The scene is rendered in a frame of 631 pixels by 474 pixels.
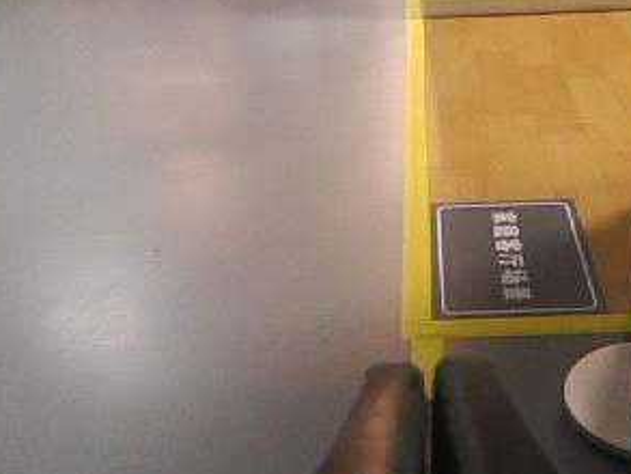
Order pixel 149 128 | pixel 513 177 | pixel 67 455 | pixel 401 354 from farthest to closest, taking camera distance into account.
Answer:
pixel 149 128
pixel 513 177
pixel 401 354
pixel 67 455

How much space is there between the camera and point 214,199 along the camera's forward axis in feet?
7.518

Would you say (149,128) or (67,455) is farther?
(149,128)

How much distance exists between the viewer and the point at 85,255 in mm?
2122

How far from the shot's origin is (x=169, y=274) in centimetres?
202.2

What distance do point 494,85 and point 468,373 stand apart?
2719 millimetres

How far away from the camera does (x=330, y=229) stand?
6.963 ft

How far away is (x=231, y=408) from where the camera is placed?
1.642 m

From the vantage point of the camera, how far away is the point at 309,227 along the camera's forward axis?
214.1 centimetres

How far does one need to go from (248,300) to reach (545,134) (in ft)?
2.992

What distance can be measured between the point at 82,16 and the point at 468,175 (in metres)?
1.817

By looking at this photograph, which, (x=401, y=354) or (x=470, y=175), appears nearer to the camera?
(x=401, y=354)

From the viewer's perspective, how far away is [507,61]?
2.921m

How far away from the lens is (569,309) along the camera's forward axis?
1784mm

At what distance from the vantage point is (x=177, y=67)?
3078 mm

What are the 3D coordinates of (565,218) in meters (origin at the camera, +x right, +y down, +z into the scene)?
(0.493, -0.035, 2.070)

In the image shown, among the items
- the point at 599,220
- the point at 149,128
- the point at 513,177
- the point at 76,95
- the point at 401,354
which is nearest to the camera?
the point at 401,354

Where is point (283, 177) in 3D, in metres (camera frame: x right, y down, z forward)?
(-0.070, -0.130, 2.352)

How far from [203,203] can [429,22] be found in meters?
1.335

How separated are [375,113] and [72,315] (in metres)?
1.021

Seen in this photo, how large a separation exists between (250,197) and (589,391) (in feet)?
3.177

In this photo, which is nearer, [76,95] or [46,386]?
[46,386]

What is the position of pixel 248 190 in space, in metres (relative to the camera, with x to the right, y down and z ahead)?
(-0.141, -0.100, 2.310)
